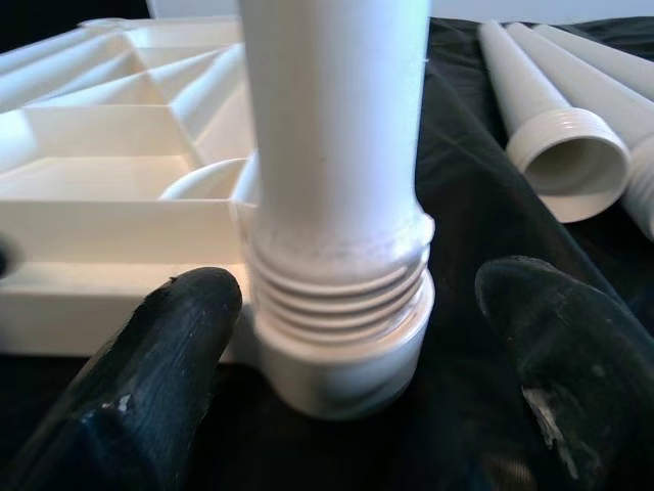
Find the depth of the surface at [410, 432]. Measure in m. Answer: 0.097 m
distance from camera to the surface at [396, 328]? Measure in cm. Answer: 9.0 cm
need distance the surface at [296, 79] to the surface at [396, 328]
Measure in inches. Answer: 2.2 in
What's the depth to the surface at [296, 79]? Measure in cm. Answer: 6.1 cm
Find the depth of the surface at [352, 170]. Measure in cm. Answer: 6.9 cm
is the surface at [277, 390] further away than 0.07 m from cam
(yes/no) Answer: yes
